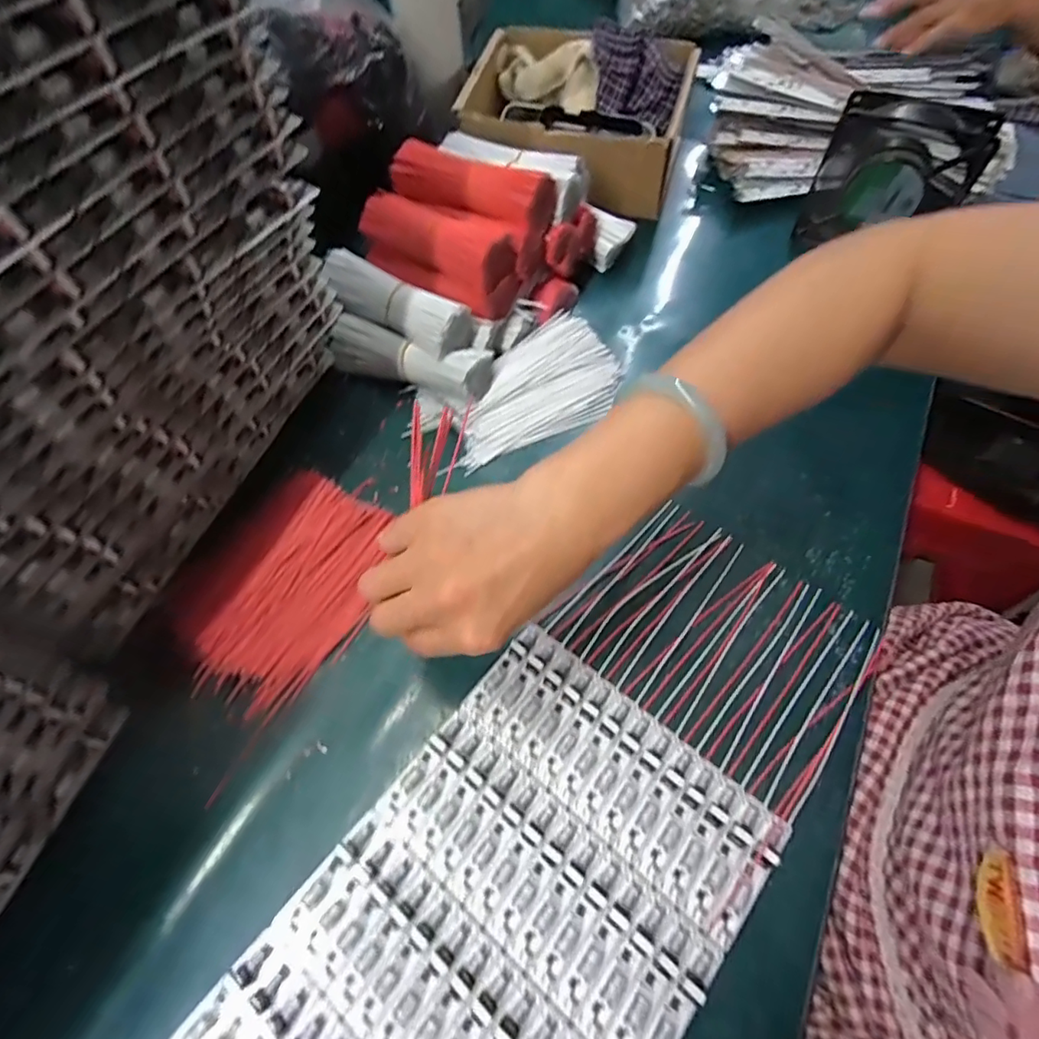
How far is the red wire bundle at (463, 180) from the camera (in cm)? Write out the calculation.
Endpoints: (391, 164), (555, 207)
Physical span ≈ 14.5 cm
Apparent span = √((555 - 391)² + (207 - 164)²) = 170 px
Focal length ≈ 550 px
Distance = focal length · physical span / apparent span = 550 · 14.5 / 170 = 46.9 cm
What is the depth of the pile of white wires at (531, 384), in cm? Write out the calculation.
Endpoints: (460, 464), (613, 353)
Physical span ≈ 16.1 cm
Apparent span = √((613 - 460)² + (464 - 353)²) = 189 px
Distance = focal length · physical span / apparent span = 550 · 16.1 / 189 = 46.9 cm
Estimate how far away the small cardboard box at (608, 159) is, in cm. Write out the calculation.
Endpoints: (463, 85), (679, 139)
Physical span ≈ 23.3 cm
Apparent span = √((679 - 463)² + (139 - 85)²) = 223 px
Distance = focal length · physical span / apparent span = 550 · 23.3 / 223 = 57.5 cm
